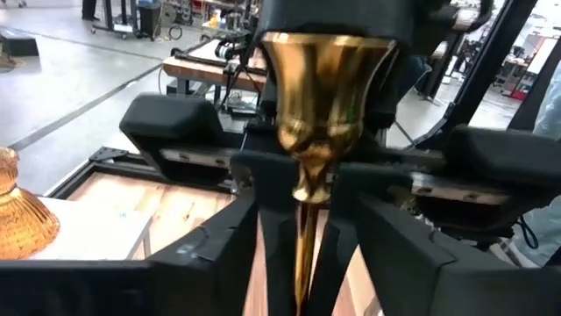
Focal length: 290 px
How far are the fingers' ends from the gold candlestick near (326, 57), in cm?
5.6
